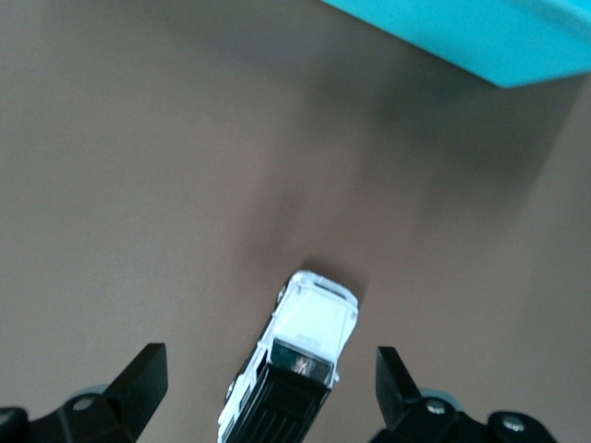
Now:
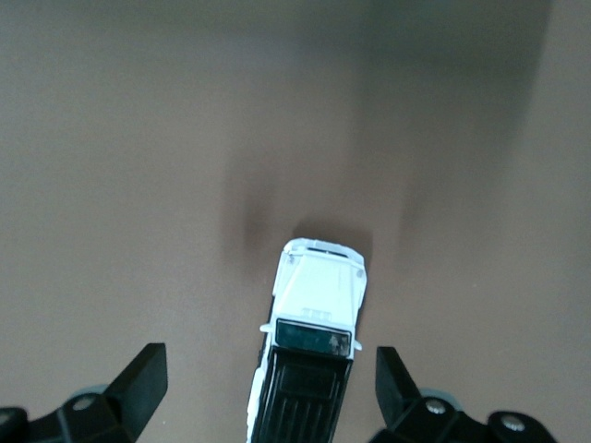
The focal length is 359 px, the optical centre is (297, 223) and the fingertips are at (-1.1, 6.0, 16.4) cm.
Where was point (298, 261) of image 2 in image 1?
[304, 293]
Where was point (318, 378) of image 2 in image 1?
[298, 398]
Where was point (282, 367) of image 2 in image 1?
[271, 382]
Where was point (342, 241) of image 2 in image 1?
[342, 281]
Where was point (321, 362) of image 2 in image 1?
[304, 385]
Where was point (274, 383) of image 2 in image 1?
[261, 394]
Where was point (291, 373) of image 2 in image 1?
[277, 388]
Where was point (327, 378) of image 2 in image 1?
[306, 399]
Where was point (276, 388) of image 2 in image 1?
[261, 398]
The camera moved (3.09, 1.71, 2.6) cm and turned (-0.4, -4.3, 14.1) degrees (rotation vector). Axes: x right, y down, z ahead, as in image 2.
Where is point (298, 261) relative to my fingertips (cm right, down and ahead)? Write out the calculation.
Match in image 1: (304, 293)
Lens distortion: small
Corrected for the turn = (304, 293) rotated by (0.4, 4.3, -14.1) degrees = (347, 284)
Disparity in x = 347 - 298 = 49 px
Pixels from centre = 347 - 297 = 50 px
Depth = (focal length × move right - pixels from centre × move ahead) / disparity = (359 × 3.09 - 50 × 2.6) / 49 = (1109.31 - 130) / 49 = 979.31 / 49 = 20.0 cm
Right of the camera = (x - centre x) × depth / focal length = (298 - 297) × 20.0 / 359 = 0.1 cm
Down from the camera = (y - centre y) × depth / focal length = (261 - 223) × 20.0 / 359 = 2.1 cm
From the fingertips = (right, down, depth) - fingertips = (0.1, 2.1, 20.0) - (-1.1, 6.0, 16.4) = (1.2, -3.9, 3.6) cm
Between the fingers? no
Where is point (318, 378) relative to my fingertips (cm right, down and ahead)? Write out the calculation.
Match in image 1: (298, 398)
Lens distortion: small
Corrected for the turn = (298, 398) rotated by (0.4, 4.3, -14.1) degrees = (367, 387)
Disparity in x = 367 - 318 = 49 px
Pixels from centre = 367 - 297 = 70 px
Depth = (focal length × move right - pixels from centre × move ahead) / disparity = (359 × 3.09 - 70 × 2.6) / 49 = (1109.31 - 182) / 49 = 927.31 / 49 = 18.9 cm
Right of the camera = (x - centre x) × depth / focal length = (318 - 297) × 18.9 / 359 = 1.1 cm
Down from the camera = (y - centre y) × depth / focal length = (378 - 223) × 18.9 / 359 = 8.2 cm
From the fingertips = (right, down, depth) - fingertips = (1.1, 8.2, 18.9) - (-1.1, 6.0, 16.4) = (2.2, 2.2, 2.5) cm
Between the fingers? no
